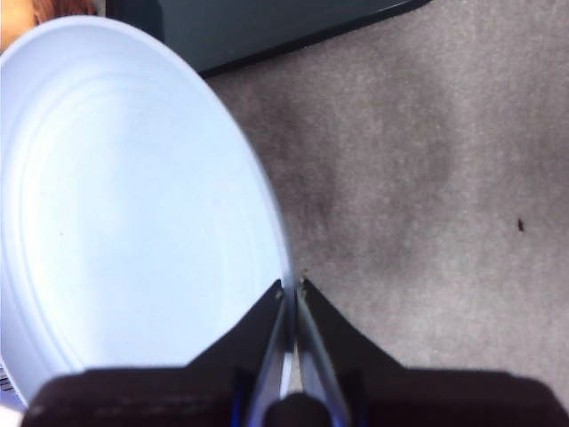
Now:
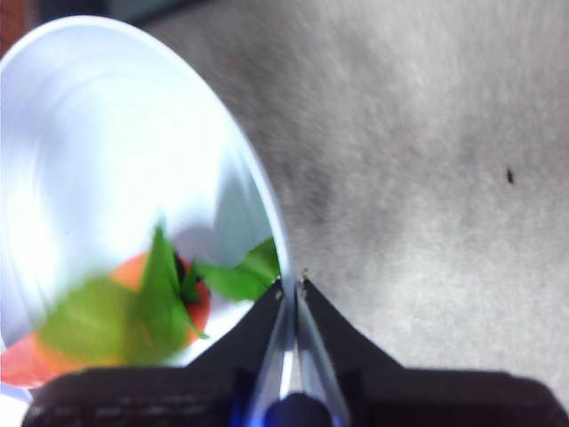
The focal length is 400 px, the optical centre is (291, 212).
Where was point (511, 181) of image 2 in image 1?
[522, 229]
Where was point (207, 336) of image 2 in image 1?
hidden
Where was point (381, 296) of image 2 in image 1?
[402, 328]
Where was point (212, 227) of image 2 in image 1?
moved
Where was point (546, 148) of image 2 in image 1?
[552, 202]
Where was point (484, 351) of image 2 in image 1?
hidden
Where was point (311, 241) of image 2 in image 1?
[340, 274]
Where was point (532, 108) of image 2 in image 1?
[539, 168]
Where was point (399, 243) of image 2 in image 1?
[421, 279]
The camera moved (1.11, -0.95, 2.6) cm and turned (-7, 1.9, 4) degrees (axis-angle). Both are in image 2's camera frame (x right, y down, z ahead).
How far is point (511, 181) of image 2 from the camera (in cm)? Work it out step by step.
Same point in image 1: (522, 229)
Lens distortion: small
Corrected for the turn = (522, 229) rotated by (7, -1.9, -4) degrees = (505, 165)
Shift in y = 165 - 181 = -16 px
Pixels from centre = 165 - 212 = -47 px
Depth = (focal length · move down - pixels from centre · move ahead) / shift = (400 · (-0.95) - (-47) · 2.6) / (-16) = (-380 - (-122.2)) / (-16) = -257.8 / (-16) = 16.1 cm
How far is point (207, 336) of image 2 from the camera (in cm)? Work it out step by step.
Same point in image 1: hidden, so can't triangulate
Depth ≈ 17.8 cm
